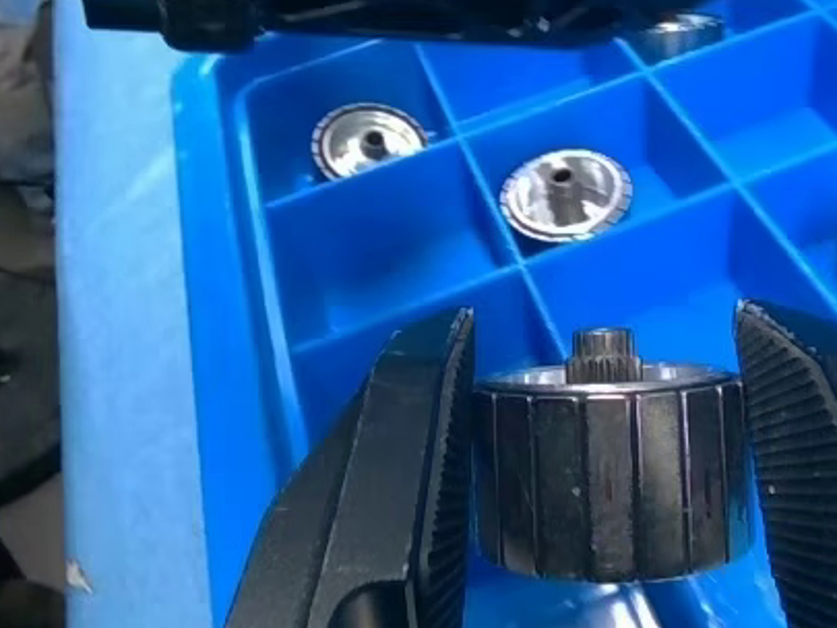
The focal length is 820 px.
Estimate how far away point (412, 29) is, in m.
0.131
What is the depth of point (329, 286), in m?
0.219
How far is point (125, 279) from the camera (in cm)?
25.4
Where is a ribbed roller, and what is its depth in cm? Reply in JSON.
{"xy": [604, 469], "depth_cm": 8.9}
